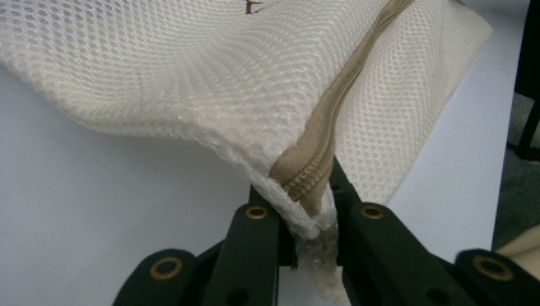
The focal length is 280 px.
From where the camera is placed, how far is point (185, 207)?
12.7 cm

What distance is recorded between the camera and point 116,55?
122mm

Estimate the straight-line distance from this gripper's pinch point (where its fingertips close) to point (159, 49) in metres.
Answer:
0.09

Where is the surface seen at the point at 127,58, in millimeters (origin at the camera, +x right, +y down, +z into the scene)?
(-64, -43, 124)

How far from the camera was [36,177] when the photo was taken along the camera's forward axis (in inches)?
4.79

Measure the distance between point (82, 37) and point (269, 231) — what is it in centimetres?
11.2

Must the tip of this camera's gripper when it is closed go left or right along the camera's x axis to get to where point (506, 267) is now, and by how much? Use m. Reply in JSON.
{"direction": "right", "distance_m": 0.037}

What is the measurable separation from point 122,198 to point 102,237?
0.02 m

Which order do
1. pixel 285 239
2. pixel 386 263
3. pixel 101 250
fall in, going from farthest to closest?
1. pixel 101 250
2. pixel 285 239
3. pixel 386 263

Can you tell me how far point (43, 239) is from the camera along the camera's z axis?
110 mm

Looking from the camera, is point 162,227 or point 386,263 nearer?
point 386,263

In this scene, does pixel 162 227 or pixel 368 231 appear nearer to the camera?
pixel 368 231

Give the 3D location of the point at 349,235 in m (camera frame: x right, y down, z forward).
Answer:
(0.020, 0.020, 0.068)

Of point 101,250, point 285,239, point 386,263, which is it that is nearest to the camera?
point 386,263

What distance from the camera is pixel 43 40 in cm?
10.1

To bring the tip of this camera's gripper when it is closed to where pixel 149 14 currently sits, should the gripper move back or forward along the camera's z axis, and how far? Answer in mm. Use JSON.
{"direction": "forward", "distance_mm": 31}

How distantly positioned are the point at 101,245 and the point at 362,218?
104 millimetres

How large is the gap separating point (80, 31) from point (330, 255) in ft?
0.42

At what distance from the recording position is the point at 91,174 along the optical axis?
12.7 cm

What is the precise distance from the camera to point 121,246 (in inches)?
4.45

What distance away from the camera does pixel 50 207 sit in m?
0.12

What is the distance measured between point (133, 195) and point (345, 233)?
0.316 feet

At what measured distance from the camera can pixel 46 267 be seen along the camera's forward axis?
10.5 cm

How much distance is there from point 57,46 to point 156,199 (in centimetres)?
7.1

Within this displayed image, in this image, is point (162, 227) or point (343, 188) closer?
point (343, 188)

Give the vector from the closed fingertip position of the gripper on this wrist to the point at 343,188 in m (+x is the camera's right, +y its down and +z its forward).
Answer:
(0.012, 0.003, -0.032)

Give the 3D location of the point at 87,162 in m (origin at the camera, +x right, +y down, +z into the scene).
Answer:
(-0.086, 0.004, 0.130)
